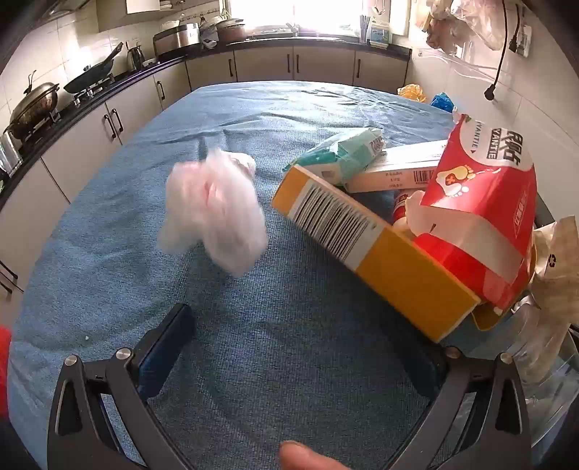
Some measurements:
How far into the scene is the blue cloth @ (290, 362), counting from the camera? If it isn't there, say skip.
9.6 centimeters
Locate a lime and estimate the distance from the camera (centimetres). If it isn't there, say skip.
skip
Which is nearer in depth, the blurred white plastic wad or the spot at (177, 289)? If it isn't there, say skip.
the blurred white plastic wad
